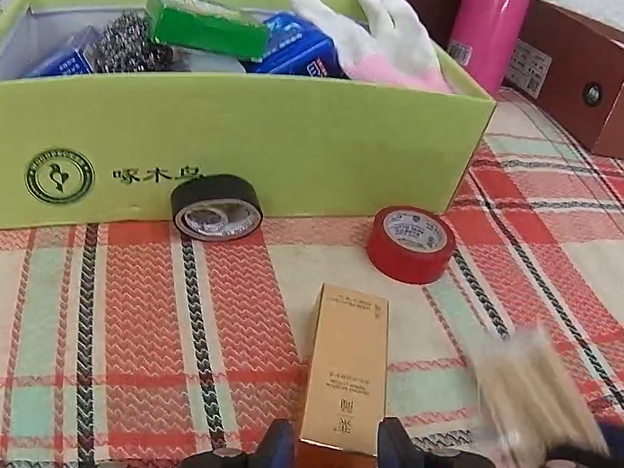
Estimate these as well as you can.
### Suppose the black tape roll @ (218, 207) gets carried past the red tape roll @ (411, 243) to its far side. Would it go right or left across the image?
1. left
2. right
2

### Would pushing the red tape roll @ (411, 243) away from the black tape roll @ (218, 207) send it rightward in this image?
1. yes
2. no
1

### Which side edge, right or left, would the green box @ (61, 150) leave the frame through if it took the shortest horizontal path out?
1. right
2. left
2

